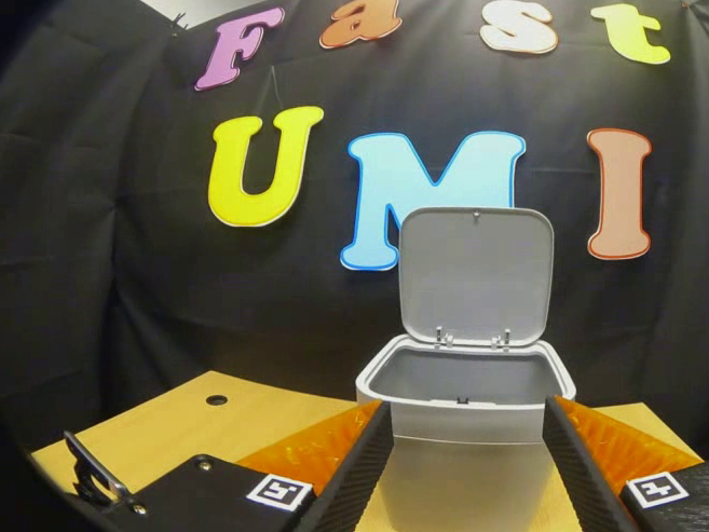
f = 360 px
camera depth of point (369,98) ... 25.7 inches.
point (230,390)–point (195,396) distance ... 3.8 inches.
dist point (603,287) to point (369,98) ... 26.1 inches.
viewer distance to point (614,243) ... 20.1 inches.
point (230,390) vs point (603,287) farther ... Point (230,390).
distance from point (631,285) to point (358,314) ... 22.2 inches.
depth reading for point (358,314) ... 26.8 inches.
